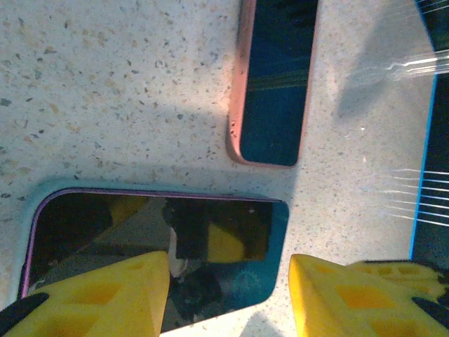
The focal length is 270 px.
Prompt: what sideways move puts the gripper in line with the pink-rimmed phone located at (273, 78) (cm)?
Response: right by 2.9 cm

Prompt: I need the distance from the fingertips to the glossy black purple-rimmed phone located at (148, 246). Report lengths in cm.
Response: 5.1 cm

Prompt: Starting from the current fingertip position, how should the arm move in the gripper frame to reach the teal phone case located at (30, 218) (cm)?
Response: left by 7.6 cm / up by 0.9 cm / forward by 1.4 cm

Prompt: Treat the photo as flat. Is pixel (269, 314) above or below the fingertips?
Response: below

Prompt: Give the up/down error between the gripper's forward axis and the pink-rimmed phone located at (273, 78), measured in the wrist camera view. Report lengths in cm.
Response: up by 4.4 cm

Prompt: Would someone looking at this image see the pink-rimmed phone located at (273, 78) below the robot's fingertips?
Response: no

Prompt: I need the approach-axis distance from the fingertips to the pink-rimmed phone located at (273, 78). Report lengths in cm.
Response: 12.2 cm

